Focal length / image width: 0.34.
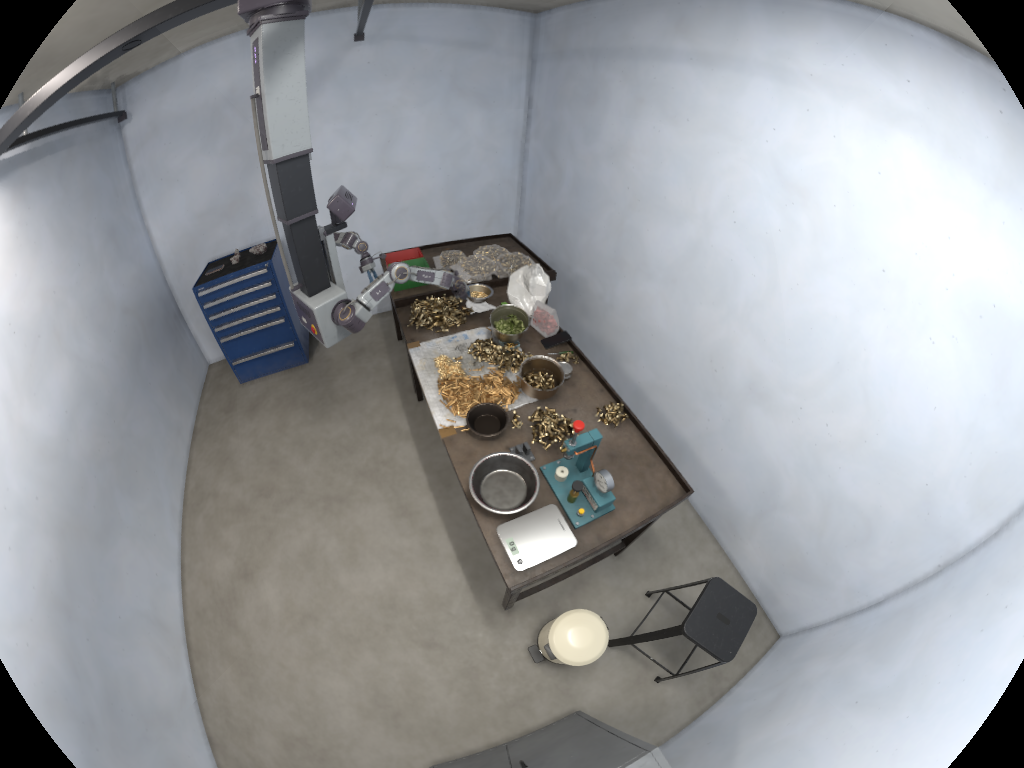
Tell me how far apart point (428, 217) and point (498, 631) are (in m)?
2.972

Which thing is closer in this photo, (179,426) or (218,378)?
(179,426)

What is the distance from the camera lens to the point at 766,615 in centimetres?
137.5

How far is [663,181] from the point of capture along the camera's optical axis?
4.870ft

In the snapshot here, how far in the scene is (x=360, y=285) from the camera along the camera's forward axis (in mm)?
2826

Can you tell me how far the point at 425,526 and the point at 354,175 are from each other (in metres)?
2.501

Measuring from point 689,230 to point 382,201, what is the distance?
223.7 centimetres

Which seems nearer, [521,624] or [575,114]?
[521,624]

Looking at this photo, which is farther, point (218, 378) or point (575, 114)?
point (218, 378)

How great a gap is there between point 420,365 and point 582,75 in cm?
210.9

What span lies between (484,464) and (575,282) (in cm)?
180.4

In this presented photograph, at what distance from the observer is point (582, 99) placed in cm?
172.5

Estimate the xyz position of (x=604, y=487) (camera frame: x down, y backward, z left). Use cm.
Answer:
(32.8, -105.2, -29.3)

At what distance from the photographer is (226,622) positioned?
1.154 m

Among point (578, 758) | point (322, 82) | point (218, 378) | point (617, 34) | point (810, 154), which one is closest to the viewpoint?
point (578, 758)

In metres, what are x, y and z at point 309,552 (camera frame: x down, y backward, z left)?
(0.939, -1.569, 1.129)

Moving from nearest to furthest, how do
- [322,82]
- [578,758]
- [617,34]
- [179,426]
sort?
[578,758], [617,34], [322,82], [179,426]

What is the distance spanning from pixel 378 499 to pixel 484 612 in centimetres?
87.6

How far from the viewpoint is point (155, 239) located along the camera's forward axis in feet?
5.058

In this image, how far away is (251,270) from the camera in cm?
185.9

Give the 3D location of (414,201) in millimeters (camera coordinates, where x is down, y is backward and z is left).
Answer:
(-1491, -2521, 797)

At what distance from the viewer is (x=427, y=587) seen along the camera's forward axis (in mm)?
1539

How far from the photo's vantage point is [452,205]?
105.85 inches
